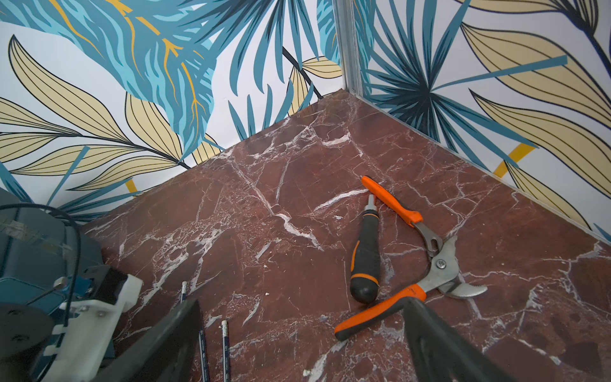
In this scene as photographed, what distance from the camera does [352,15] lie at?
1.731ft

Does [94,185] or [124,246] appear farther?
[94,185]

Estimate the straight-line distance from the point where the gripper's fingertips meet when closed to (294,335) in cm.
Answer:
20.8

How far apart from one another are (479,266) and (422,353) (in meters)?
0.240

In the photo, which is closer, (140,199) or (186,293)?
(186,293)

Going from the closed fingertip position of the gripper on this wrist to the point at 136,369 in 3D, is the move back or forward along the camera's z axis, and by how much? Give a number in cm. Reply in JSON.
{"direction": "back", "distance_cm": 3.4}

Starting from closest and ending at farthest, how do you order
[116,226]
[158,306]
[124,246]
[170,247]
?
[158,306], [170,247], [124,246], [116,226]

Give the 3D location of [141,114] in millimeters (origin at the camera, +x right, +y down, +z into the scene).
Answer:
(-376, -162, 508)

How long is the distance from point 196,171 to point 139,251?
0.215 metres

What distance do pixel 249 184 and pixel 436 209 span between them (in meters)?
0.352

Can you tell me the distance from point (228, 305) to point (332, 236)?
0.590 feet

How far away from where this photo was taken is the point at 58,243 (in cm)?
36.5

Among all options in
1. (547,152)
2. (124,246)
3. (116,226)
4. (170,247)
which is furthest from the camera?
(116,226)

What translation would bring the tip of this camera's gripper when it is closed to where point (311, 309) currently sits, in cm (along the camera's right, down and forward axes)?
(1.4, 9.6, 18.3)

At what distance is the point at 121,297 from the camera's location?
221mm

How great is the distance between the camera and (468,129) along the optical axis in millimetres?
383

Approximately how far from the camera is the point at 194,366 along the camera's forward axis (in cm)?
27.5

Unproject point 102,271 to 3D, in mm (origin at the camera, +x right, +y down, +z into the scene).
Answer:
(-207, 81, 224)

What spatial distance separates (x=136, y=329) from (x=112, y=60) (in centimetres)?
48.0

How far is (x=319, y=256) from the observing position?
0.321 meters

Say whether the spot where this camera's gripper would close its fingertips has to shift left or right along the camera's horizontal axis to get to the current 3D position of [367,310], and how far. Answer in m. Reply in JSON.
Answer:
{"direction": "right", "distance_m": 0.075}

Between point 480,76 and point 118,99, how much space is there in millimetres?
694

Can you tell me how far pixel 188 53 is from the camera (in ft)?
1.578

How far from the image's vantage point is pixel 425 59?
396 millimetres

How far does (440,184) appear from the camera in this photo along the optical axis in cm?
33.9

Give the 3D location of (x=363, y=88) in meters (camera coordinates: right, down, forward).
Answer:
(0.190, -0.277, 0.642)
